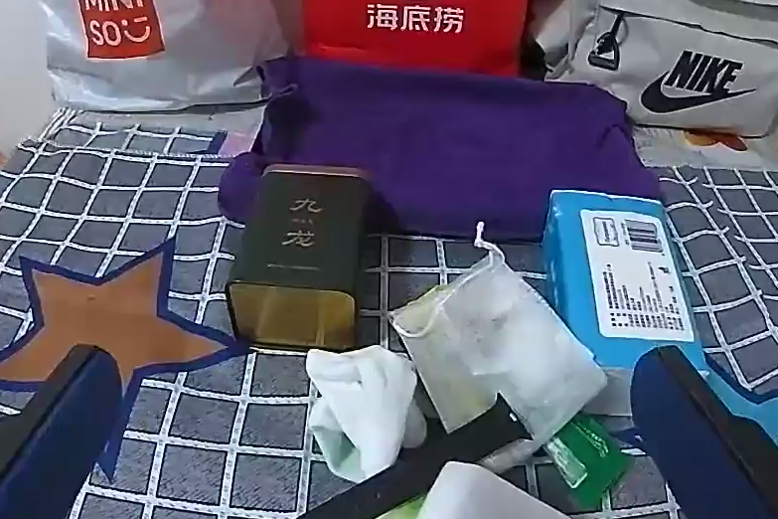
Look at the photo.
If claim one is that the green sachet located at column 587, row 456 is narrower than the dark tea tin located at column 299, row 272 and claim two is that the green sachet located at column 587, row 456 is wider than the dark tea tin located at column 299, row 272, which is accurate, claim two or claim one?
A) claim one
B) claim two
A
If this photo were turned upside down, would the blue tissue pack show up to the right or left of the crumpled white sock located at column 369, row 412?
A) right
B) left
B
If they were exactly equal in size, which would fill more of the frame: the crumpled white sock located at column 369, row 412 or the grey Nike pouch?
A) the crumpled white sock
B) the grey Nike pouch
A
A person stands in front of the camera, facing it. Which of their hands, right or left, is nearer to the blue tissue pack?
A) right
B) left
B
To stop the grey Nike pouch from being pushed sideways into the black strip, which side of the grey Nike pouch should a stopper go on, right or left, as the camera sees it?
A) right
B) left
B
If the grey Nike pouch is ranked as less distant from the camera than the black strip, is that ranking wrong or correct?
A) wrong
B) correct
A
